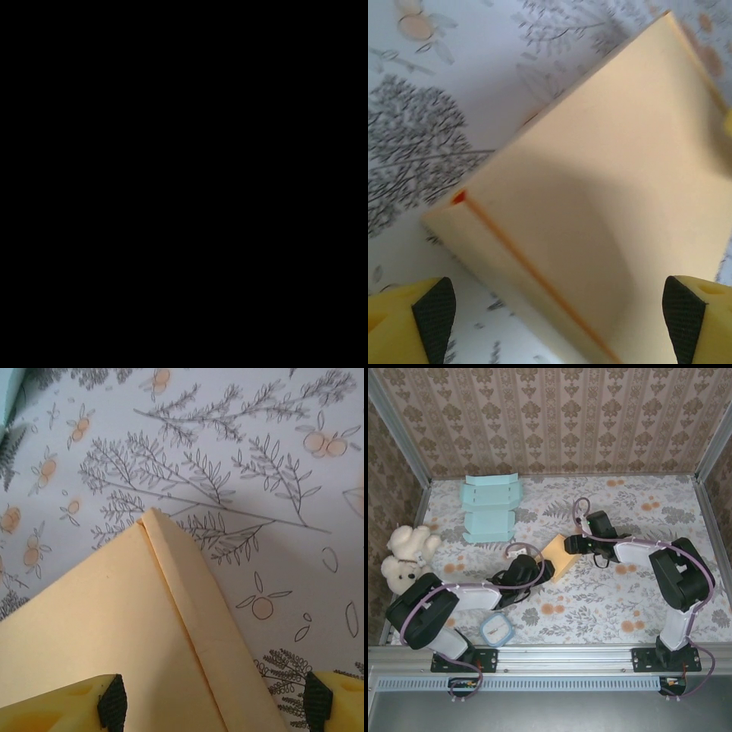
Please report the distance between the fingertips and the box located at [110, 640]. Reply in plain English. The box located at [110, 640] is 4.1 centimeters away.
